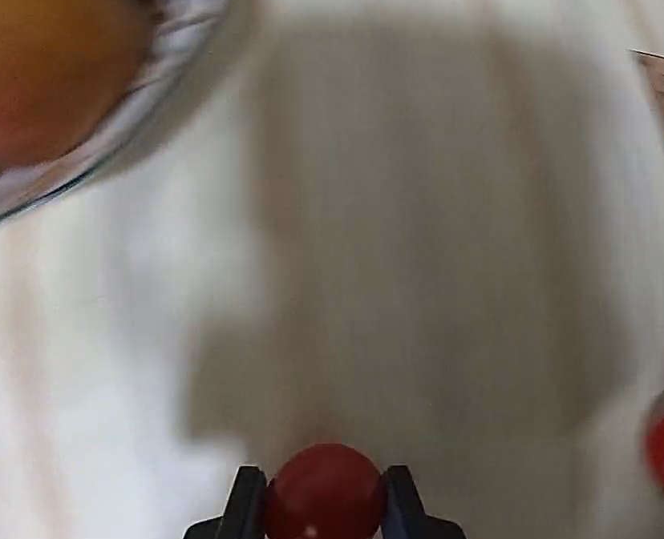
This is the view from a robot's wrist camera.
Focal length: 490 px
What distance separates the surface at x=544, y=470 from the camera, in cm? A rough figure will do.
Around 13 cm.
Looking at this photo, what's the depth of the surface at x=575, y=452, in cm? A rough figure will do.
I'd estimate 13 cm.
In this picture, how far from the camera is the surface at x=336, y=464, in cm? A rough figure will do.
The surface at x=336, y=464 sits about 11 cm away.
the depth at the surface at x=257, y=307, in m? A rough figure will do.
Maybe 0.13 m.
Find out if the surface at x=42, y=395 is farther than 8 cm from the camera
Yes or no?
yes
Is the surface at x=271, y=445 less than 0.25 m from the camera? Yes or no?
yes
